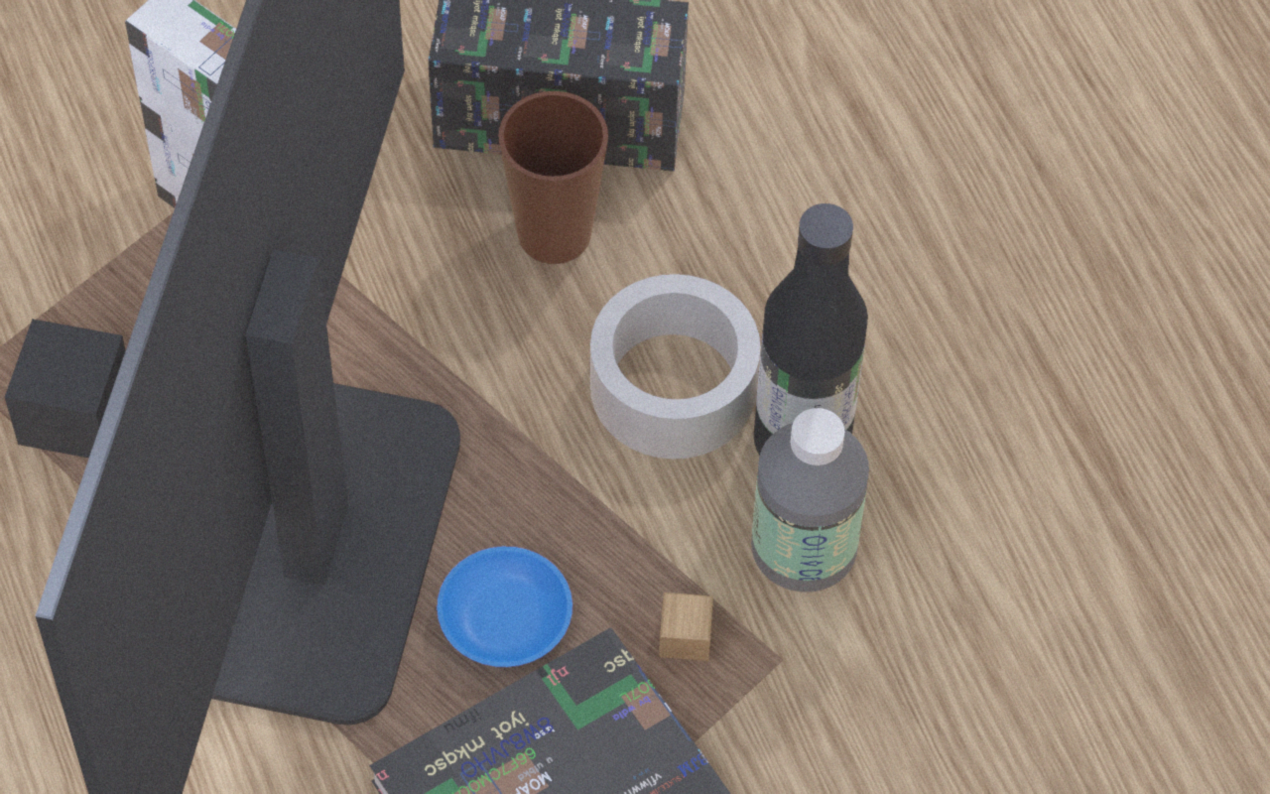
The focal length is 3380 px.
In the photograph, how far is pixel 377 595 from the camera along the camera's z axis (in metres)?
1.99

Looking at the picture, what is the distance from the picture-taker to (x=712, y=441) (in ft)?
6.72

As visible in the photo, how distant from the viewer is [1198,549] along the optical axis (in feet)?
6.66

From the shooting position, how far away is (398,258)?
2129 millimetres

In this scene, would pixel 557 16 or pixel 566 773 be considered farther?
pixel 557 16

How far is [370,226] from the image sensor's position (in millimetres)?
2141

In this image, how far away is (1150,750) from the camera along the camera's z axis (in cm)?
196.1

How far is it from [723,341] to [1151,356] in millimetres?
267

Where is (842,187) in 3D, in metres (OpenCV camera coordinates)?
(0.133, -0.134, 2.162)

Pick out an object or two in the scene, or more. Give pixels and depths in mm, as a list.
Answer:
- cup (554, 172): 2122 mm

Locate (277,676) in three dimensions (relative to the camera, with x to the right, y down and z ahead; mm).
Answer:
(-208, 162, 1965)

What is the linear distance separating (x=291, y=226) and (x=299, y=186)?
23 millimetres

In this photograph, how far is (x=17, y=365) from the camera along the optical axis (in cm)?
201.7

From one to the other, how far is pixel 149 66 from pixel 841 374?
0.45 metres

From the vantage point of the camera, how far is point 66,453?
80.70 inches

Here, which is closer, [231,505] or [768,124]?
[231,505]

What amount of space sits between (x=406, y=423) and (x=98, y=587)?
509 millimetres

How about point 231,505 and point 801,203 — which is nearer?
point 231,505
